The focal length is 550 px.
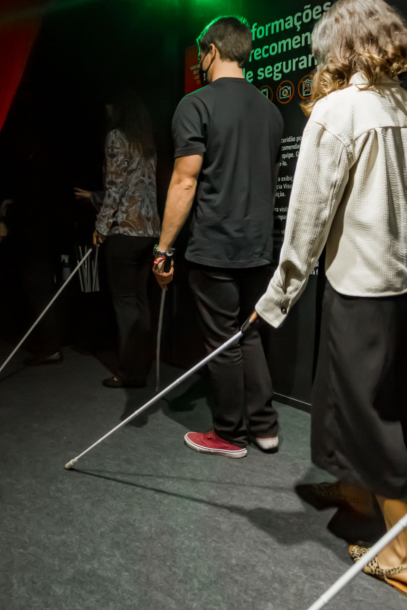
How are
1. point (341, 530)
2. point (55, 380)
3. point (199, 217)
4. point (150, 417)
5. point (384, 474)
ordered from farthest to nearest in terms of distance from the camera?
point (55, 380), point (150, 417), point (199, 217), point (341, 530), point (384, 474)

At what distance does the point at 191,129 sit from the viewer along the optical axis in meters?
2.19

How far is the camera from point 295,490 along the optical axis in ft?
7.18

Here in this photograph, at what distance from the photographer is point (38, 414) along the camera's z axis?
288cm

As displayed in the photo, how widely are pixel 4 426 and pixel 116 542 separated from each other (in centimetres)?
114

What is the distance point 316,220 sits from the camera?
150 centimetres

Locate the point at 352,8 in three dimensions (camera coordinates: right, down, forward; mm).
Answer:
(422, -840, 1488)

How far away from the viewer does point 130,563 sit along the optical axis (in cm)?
175

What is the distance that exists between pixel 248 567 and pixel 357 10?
1.65 m

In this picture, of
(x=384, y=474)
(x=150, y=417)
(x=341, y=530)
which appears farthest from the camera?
(x=150, y=417)

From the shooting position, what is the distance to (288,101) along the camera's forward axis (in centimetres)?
284

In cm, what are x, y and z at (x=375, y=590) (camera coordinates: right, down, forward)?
(47, 78, 168)

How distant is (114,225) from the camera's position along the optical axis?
2.97 meters

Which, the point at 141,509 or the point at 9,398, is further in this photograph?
the point at 9,398

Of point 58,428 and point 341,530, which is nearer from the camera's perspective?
point 341,530

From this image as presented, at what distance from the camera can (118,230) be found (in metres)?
2.97

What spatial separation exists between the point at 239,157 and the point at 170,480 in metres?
1.33

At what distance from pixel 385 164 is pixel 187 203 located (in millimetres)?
1004

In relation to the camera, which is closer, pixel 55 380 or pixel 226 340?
pixel 226 340

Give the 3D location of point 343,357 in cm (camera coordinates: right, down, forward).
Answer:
(38, 14, 156)

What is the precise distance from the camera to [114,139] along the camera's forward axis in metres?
2.92

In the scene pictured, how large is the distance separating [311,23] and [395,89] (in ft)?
4.71

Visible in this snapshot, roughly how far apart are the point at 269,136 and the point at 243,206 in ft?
1.10
